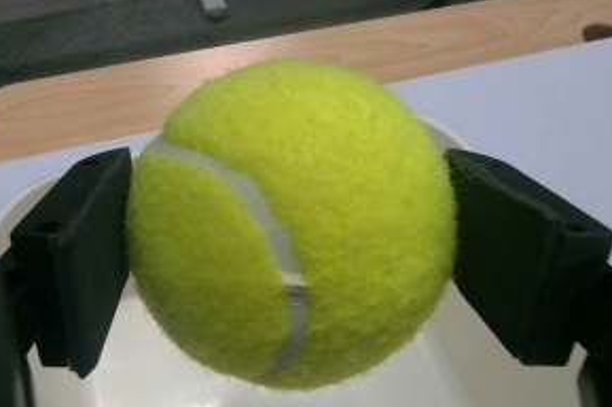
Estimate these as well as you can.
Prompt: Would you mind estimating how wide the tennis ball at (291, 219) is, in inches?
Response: 2.1 inches, roughly.

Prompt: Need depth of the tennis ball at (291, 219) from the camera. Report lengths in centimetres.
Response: About 6.2 centimetres from the camera.

